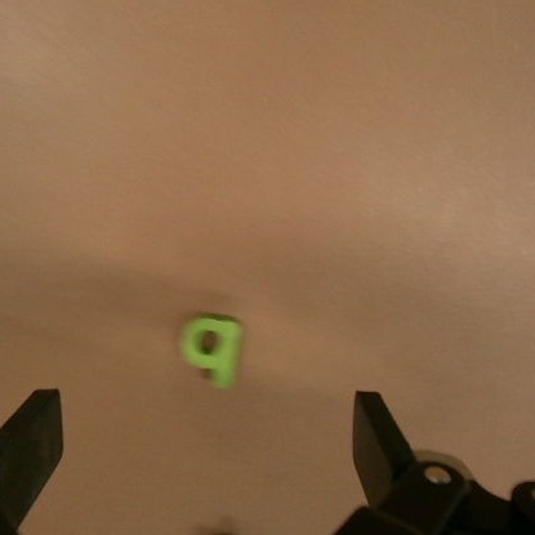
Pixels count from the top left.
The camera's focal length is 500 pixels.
Sideways distance, fingertips to the green letter at (218, 360)? No need to be exact.
1 mm right.

The green letter at (218, 360): still ahead of the fingertips after they advance 90 mm in the direction they face?
No.

